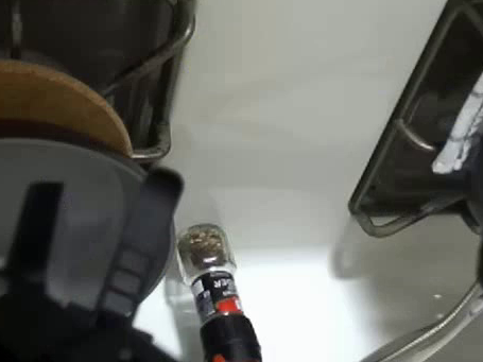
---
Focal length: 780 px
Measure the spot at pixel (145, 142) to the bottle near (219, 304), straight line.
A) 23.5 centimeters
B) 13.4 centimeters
B

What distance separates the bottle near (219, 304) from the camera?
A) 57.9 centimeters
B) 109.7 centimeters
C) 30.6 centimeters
A

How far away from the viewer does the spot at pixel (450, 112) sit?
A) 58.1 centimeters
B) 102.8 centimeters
A

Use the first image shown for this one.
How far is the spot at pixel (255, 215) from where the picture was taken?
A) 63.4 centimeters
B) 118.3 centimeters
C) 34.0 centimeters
A

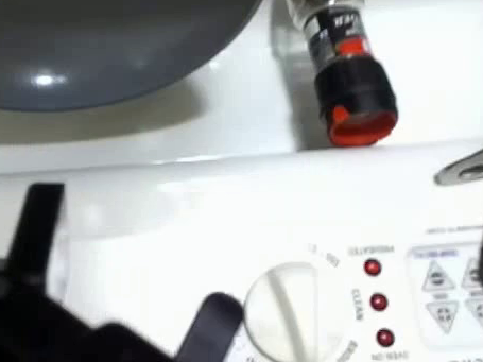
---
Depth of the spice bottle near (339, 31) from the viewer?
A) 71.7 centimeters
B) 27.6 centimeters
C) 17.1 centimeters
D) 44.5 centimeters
D

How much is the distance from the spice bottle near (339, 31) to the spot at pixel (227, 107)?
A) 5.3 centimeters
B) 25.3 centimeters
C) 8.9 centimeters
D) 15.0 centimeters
C

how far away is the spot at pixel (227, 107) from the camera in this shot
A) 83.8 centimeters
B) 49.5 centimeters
B

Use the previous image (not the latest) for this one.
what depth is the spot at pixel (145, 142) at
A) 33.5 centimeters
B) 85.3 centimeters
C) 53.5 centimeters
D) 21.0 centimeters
C

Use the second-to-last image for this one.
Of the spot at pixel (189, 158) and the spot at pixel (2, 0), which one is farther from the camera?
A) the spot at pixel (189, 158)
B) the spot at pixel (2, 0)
A

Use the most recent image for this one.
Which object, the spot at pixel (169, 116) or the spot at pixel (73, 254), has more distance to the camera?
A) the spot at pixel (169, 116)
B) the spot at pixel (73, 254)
A

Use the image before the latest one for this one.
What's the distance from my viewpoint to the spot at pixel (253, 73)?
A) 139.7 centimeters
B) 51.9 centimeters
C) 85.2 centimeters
B

